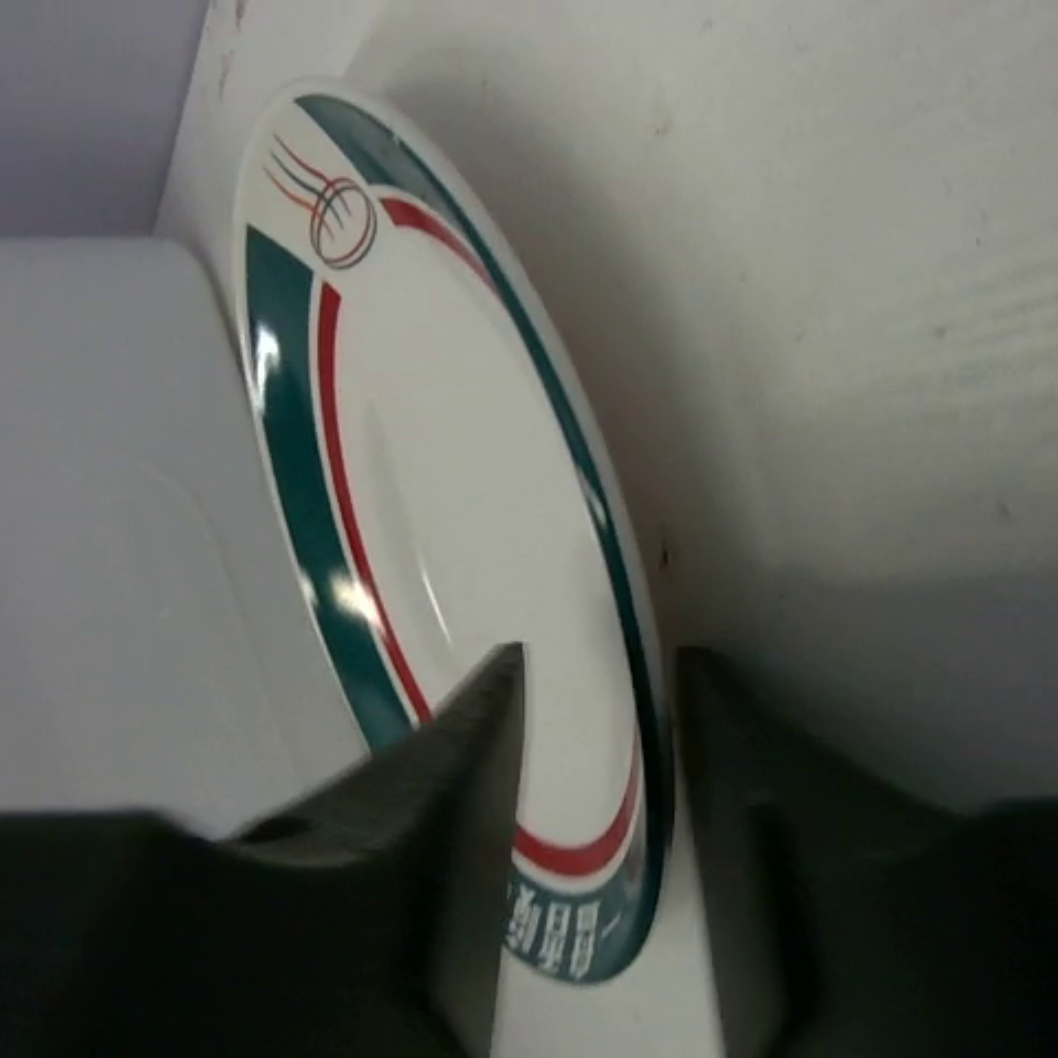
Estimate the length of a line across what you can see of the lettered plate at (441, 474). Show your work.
Physical span ≈ 18.1 cm
Opposite edges: (316, 82), (600, 979)
Apparent span = √((600 - 316)² + (979 - 82)²) = 941 px
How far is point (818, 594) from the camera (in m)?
0.113
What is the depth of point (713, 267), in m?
0.111
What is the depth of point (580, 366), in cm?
14.4
